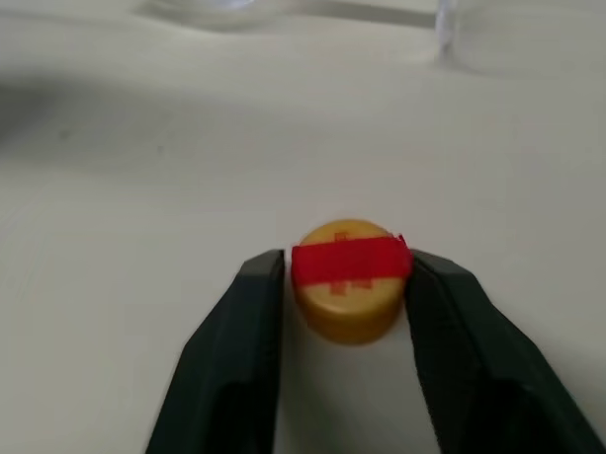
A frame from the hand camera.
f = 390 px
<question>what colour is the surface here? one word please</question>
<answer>white</answer>
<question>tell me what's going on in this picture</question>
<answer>two dark gripper fingers are on either side of a small round yellow-orange object with a red strip across it. the surface around it is pale and plain, and some blurry clear things are at the far edge.</answer>
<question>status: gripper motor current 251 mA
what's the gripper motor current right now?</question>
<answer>the gripper motor current is 251 mA.</answer>
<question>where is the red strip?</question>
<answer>the red strip is across the top of the round yellow-orange object.</answer>
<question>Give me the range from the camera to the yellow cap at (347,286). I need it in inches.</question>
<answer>The yellow cap at (347,286) sits about 3.5 inches away.</answer>
